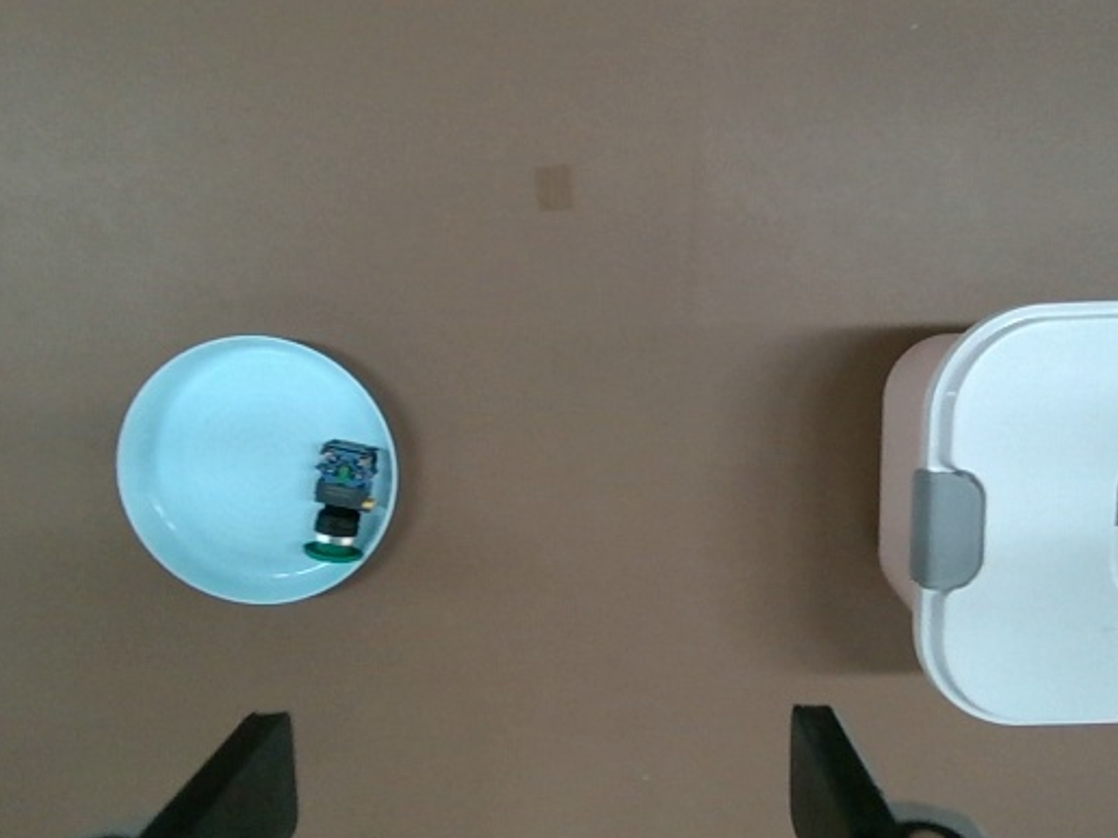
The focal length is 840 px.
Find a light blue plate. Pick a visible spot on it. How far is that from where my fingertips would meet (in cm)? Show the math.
Where the fingertips would meet: pixel (547, 722), depth ≈ 16.4 cm
Light blue plate: pixel (226, 429), depth ≈ 57.3 cm
Forward = object depth - fingertip depth = 57.3 - 16.4 = 40.9 cm
Right of the fingertips ≈ -24.6 cm
Down from the fingertips ≈ -4.6 cm
Distance = √(forward² + right² + down²) = √(40.9² + (-24.6)² + (-4.6)²) = 47.9 cm
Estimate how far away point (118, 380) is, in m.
0.567
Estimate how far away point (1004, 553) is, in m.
0.448
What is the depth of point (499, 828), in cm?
62.4
